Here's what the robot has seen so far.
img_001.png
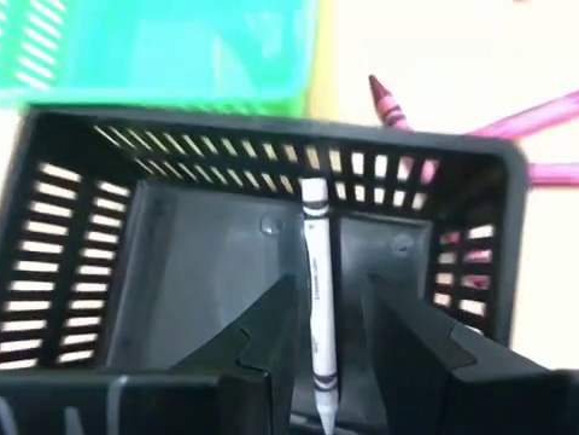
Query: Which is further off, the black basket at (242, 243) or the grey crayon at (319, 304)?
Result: The farther one is the black basket.
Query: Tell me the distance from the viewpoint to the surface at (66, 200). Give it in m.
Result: I'd estimate 0.145m.
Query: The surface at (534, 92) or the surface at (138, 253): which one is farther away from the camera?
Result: The surface at (138, 253) is farther.
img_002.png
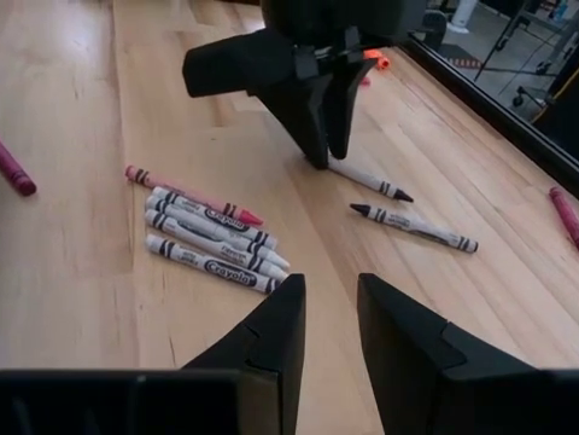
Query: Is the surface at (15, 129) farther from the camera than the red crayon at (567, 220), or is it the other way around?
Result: The red crayon at (567, 220) is further away.
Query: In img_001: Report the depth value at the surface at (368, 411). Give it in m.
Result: Somewhere near 0.142m.
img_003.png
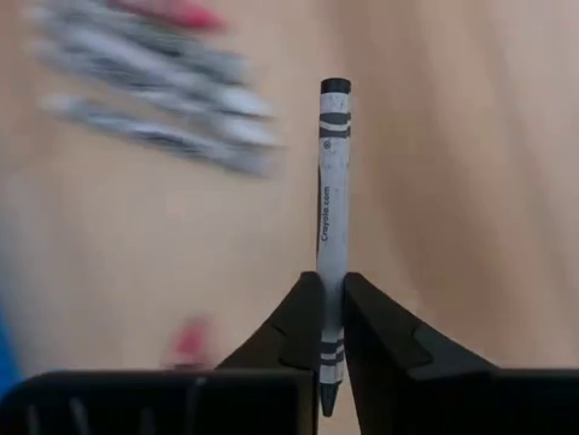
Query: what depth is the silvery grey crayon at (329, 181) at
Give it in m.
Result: 0.100m or so.
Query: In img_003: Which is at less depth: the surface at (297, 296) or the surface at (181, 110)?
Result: The surface at (297, 296) is nearer the lens.
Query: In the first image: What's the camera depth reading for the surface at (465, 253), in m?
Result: It's about 0.118m away.
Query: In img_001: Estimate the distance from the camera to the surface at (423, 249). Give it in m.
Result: Roughly 0.147m.
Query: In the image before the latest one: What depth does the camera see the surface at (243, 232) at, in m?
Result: Approximately 0.228m.
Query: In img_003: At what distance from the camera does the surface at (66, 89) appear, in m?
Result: 0.151m or so.
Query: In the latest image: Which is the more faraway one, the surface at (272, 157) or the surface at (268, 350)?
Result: That's the surface at (272, 157).
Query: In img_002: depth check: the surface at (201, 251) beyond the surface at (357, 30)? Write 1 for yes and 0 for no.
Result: 0
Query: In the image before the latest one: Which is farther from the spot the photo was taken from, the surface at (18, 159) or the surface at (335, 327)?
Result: My answer is the surface at (18, 159).
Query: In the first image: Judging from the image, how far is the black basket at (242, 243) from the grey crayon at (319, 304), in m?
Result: Estimated: 0.046m.
